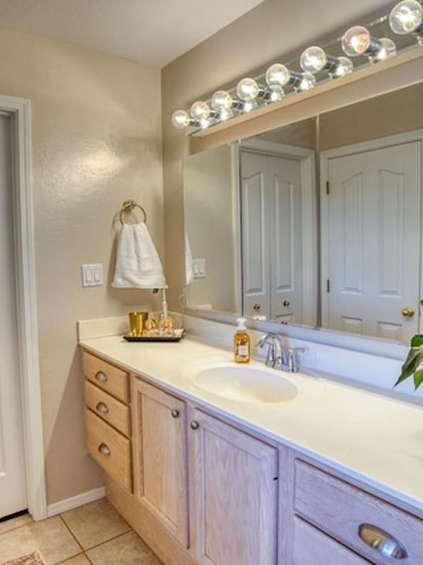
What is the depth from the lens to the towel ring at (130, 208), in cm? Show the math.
Edges: (118, 215), (147, 215)
True size parallel to the image plane ~ 15.0 cm
Size in pixels = 147 - 118 = 29 px
Focal length ~ 440 px
Depth = focal length * true size / size in pixels = 440 * 15.0 / 29 = 227.6 cm
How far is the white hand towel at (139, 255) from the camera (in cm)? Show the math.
Edges: (139, 222), (139, 289)
True size parallel to the image plane ~ 34.5 cm
Size in pixels = 289 - 222 = 67 px
Depth = focal length * true size / size in pixels = 440 * 34.5 / 67 = 226.6 cm
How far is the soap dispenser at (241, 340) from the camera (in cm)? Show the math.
Edges: (241, 317), (242, 363)
True size parallel to the image plane ~ 18.6 cm
Size in pixels = sqrt((242 - 241)**2 + (363 - 317)**2) = 46 px
Depth = focal length * true size / size in pixels = 440 * 18.6 / 46 = 177.9 cm
